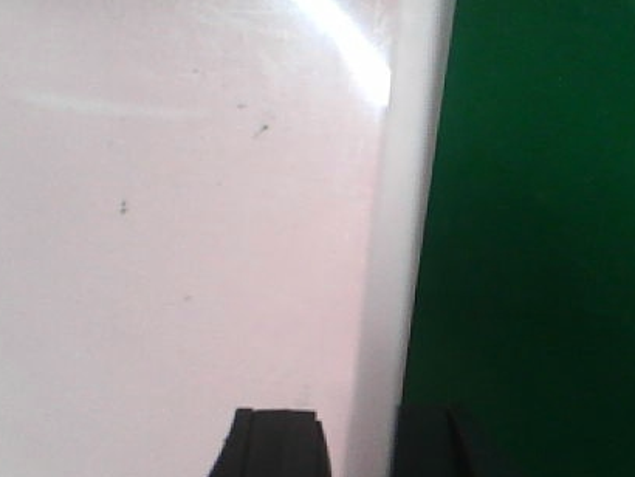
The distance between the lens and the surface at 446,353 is 36.3 cm.
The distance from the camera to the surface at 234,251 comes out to 23.2 cm.
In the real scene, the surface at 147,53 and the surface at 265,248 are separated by 6.6 cm, point to point.
